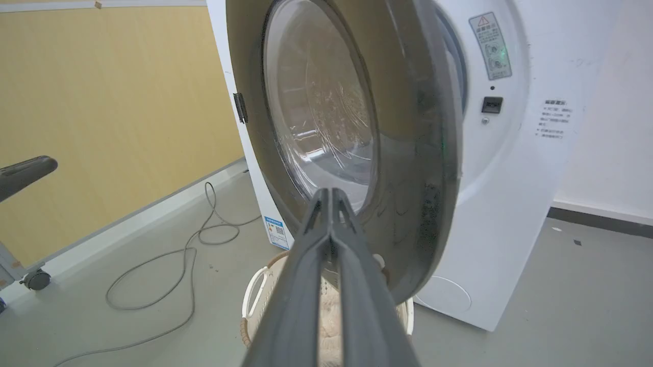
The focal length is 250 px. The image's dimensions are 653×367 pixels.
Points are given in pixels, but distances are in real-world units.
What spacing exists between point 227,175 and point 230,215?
32.4cm

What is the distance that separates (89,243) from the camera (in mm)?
832

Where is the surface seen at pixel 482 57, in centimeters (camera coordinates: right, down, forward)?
(19.9, -16.0, 30.9)

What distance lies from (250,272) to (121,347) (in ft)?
1.104

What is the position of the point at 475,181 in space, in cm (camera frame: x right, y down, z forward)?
(23.3, -0.2, 38.3)

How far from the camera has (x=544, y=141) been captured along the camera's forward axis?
11.86 inches

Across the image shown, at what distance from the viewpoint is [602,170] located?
0.654m

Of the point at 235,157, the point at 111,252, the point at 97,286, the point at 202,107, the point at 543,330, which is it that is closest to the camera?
the point at 543,330

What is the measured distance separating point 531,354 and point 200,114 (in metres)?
1.276

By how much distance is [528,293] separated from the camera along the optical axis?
0.586m

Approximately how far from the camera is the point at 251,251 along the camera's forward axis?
31.89 inches

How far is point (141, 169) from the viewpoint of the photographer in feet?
2.998

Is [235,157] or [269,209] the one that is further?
[235,157]

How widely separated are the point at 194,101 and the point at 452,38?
1.004 meters

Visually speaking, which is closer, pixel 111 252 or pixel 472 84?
pixel 472 84

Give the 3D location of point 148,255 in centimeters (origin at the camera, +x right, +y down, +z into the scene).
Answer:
(-60.7, 24.6, 83.7)

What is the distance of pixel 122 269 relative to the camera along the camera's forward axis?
78.9cm

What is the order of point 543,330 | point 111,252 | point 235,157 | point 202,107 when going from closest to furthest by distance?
1. point 543,330
2. point 111,252
3. point 202,107
4. point 235,157

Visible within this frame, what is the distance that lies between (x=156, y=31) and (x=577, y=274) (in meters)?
1.476

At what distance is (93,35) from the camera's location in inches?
27.89

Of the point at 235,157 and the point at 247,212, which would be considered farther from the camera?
the point at 235,157

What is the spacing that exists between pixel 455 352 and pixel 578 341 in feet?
0.847

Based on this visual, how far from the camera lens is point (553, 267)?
63.8 centimetres
